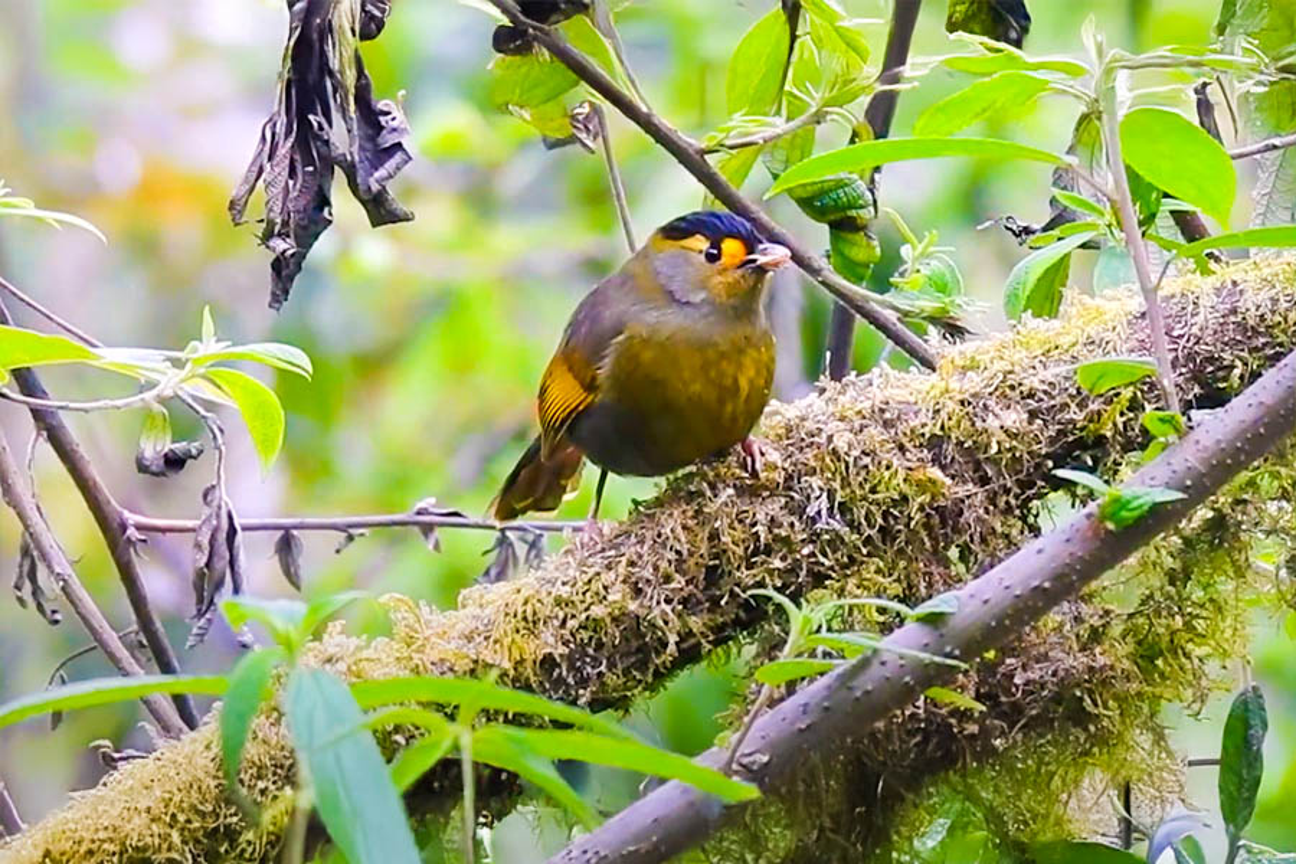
the thin twig at (347, 523) length estimate: 15.8 cm.
width (the thin twig at (347, 523)): 0.4 cm.
estimated width of the bird at (657, 363): 8.4 cm.
the thin twig at (347, 523) distance from the bird at (657, 363): 12.8 cm.
